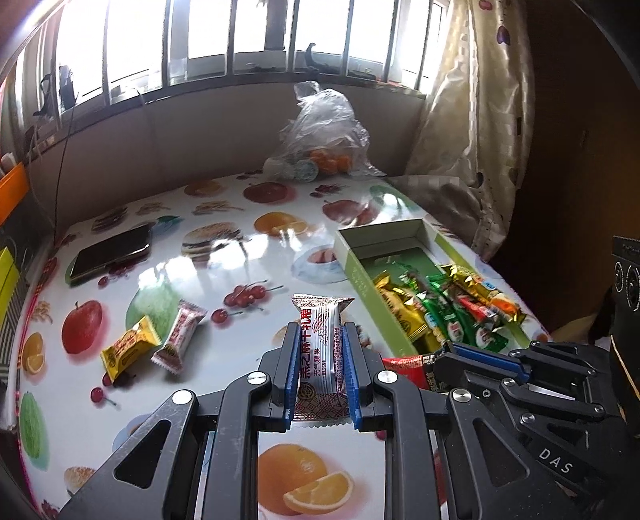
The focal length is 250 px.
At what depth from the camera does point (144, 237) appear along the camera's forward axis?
30.6 centimetres

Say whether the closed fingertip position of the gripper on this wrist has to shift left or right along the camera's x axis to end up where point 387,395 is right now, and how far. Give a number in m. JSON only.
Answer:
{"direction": "right", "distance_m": 0.024}

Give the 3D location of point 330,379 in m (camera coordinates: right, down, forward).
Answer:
(0.005, 0.050, 0.103)

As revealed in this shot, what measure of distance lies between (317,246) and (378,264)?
0.085 meters

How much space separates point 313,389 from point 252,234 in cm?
27.7

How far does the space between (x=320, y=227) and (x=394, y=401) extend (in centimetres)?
31.7

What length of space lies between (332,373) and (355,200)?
381mm

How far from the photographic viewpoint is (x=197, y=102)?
37.8 centimetres

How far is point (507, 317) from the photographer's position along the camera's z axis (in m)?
0.206

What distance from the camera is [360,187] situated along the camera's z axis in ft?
1.564

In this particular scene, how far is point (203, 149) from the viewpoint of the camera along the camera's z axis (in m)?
0.443

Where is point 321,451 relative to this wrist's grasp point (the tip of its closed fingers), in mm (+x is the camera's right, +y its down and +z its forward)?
(3, 112, 27)

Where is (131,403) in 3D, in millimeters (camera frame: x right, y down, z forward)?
(-177, 128, 156)

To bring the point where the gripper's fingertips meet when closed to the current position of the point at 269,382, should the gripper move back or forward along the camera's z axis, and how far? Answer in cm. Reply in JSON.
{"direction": "back", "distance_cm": 5.3}

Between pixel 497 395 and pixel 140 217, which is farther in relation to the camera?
pixel 140 217

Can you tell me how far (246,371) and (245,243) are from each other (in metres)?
0.181

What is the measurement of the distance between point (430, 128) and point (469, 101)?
0.549ft

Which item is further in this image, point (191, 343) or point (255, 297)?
point (255, 297)

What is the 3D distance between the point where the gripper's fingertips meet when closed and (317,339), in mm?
17

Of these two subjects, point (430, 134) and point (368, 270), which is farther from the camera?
point (430, 134)

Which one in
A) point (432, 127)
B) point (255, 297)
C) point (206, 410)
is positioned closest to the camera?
point (206, 410)

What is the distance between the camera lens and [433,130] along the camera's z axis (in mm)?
606

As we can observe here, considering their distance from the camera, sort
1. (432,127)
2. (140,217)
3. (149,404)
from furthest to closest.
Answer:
(432,127), (140,217), (149,404)

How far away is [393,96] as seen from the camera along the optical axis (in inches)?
22.01

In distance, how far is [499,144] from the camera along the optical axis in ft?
1.577

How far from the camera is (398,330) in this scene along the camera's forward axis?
0.209 metres

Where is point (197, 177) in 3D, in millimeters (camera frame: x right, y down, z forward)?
(-266, -201, 472)
